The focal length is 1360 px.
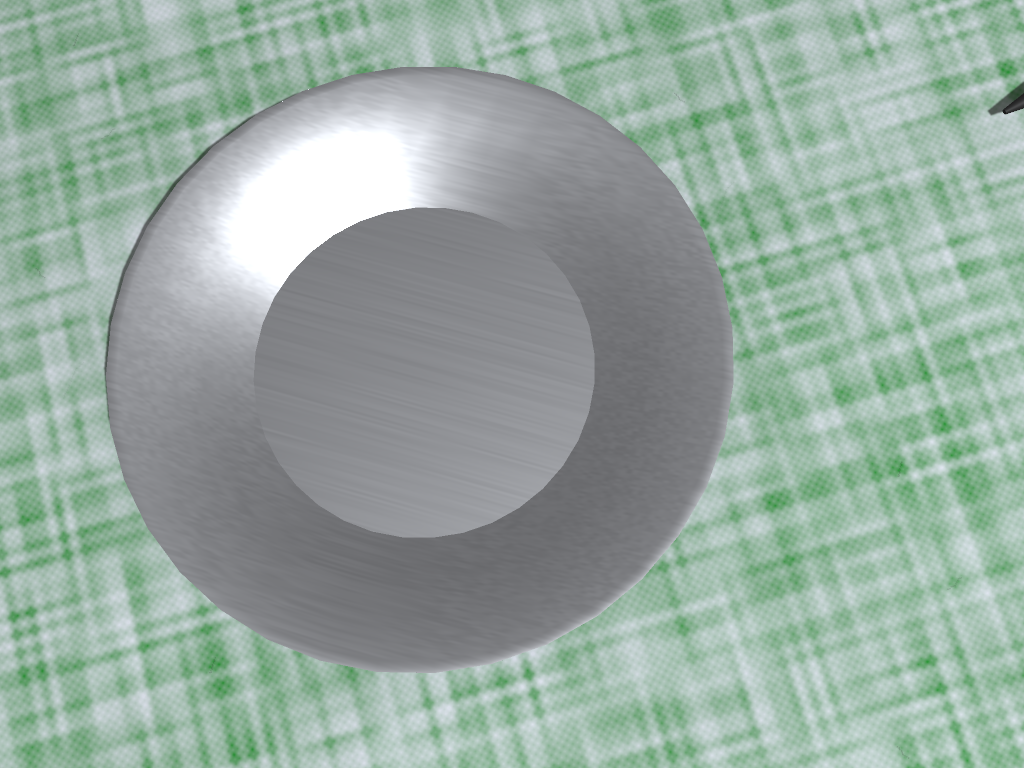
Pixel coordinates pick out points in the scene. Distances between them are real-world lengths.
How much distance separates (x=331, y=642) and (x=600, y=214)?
146mm

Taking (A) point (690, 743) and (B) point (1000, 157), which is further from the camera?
(B) point (1000, 157)

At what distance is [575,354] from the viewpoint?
0.40 m

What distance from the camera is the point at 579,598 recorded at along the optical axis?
37.1 centimetres

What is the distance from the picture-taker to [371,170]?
414 mm

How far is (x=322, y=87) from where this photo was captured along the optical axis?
41.0 centimetres

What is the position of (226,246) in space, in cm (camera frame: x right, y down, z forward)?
(-8.5, -4.1, 40.7)

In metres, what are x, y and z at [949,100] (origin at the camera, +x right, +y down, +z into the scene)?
(0.136, -0.088, 0.423)

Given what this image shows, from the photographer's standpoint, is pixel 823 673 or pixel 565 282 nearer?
pixel 823 673

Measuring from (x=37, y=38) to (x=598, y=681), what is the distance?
270 mm

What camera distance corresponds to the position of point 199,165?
1.328 feet

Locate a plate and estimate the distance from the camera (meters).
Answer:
[420,369], 0.404 meters

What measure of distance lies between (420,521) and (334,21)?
0.542 feet

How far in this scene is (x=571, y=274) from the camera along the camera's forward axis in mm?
409

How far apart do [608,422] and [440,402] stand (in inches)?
1.96

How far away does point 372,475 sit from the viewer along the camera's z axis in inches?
15.61

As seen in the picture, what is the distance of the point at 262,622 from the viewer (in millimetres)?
371
